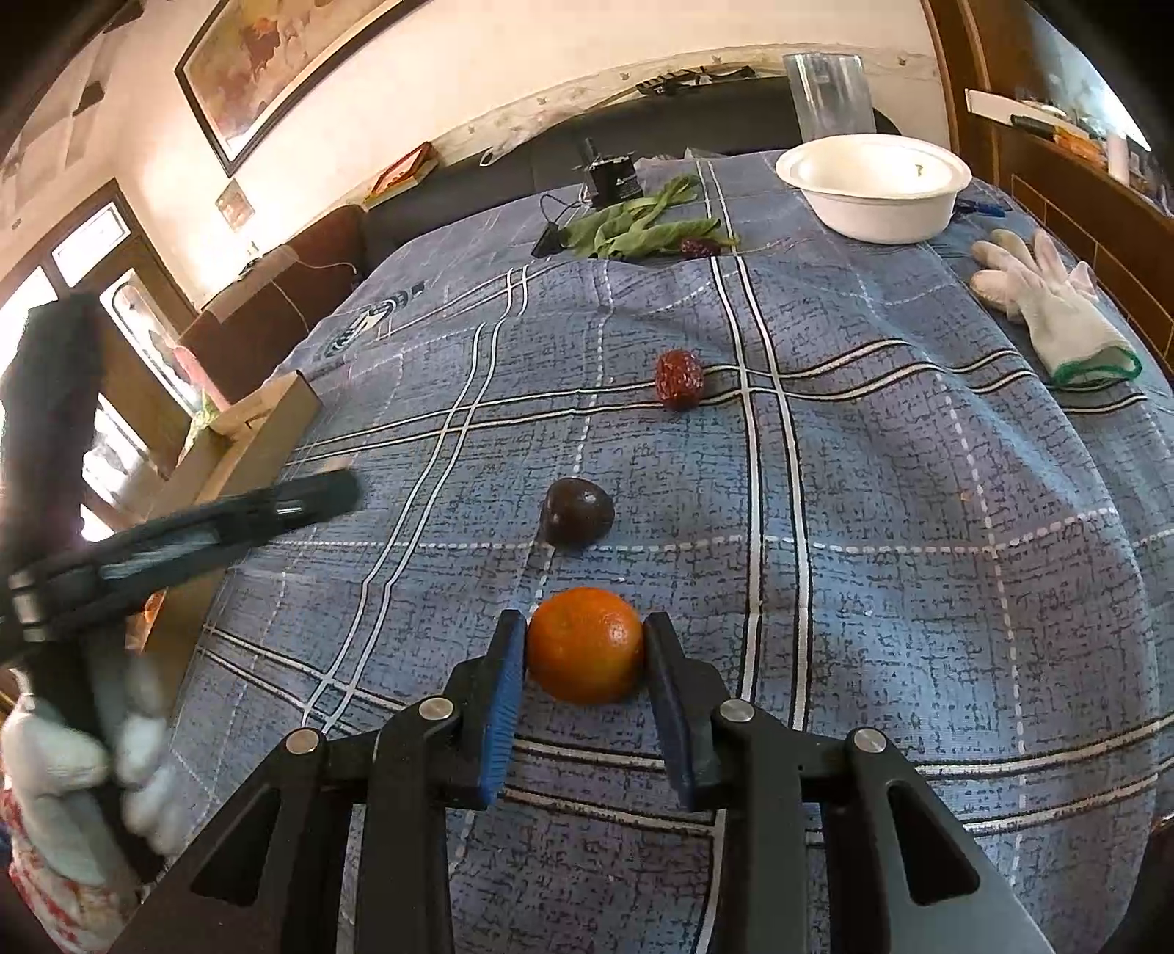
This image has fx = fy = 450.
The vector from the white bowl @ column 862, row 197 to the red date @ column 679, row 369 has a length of 0.175 meters.
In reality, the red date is 0.020 meters wide.
